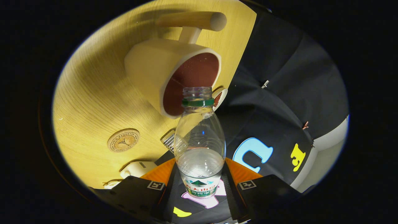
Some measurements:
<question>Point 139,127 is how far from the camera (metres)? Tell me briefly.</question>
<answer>I'd say 0.230 m.</answer>
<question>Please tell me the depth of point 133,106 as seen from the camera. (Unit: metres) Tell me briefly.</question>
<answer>Looks like 0.175 m.</answer>
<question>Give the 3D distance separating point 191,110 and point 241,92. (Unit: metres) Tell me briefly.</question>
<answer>They're about 0.909 m apart.</answer>
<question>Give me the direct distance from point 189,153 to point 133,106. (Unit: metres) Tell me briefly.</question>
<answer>approx 0.165 m</answer>
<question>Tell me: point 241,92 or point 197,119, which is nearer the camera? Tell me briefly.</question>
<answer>Going with point 197,119.</answer>
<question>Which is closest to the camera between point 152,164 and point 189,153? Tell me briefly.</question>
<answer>Point 189,153 is closer to the camera.</answer>
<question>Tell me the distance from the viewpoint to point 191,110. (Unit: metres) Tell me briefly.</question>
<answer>It's about 0.094 m away.</answer>
